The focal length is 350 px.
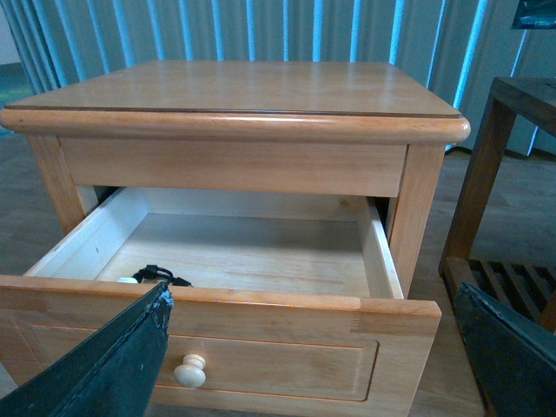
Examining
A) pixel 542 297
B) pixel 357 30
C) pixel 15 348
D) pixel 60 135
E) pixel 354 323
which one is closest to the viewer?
pixel 354 323

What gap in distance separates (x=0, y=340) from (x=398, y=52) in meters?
1.536

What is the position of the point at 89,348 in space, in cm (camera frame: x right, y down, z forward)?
(-3.9, 2.8, 7.1)

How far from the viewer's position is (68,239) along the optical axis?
1.218 ft

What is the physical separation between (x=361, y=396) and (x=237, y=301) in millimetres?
143

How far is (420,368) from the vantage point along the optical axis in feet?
0.874

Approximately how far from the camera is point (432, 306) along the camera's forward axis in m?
0.244

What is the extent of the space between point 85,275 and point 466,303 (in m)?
0.418

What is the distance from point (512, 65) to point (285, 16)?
91.3 cm

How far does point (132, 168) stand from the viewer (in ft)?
1.257

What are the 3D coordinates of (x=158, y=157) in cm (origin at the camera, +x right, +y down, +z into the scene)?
(-12.9, -5.9, 37.1)

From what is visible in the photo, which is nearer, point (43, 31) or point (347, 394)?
point (347, 394)

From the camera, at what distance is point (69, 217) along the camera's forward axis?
43.2 centimetres

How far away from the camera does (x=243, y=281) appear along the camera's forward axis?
1.381ft

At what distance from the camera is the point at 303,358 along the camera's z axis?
0.888ft

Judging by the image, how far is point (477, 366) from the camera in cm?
8.9

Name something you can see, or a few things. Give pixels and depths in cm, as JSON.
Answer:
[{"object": "open drawer", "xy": [218, 334], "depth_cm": 26.5}]
